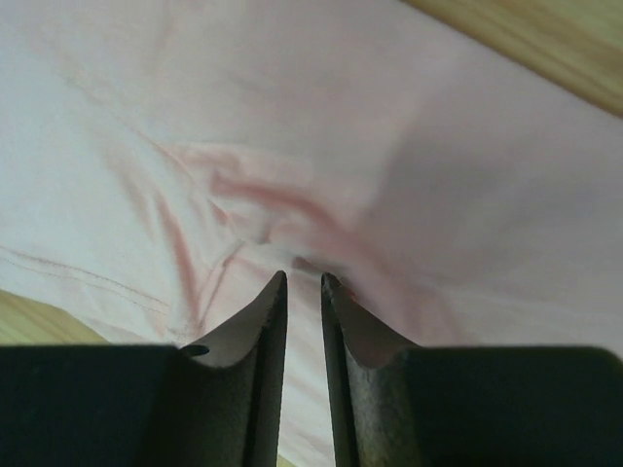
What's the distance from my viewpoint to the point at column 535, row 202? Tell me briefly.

About 11.6 cm from the camera.

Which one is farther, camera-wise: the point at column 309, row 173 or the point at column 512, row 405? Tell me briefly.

The point at column 309, row 173, I'd say.

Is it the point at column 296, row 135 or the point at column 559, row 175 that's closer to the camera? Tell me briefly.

The point at column 559, row 175, it seems.

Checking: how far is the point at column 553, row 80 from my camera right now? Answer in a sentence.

That's 10.6 cm.

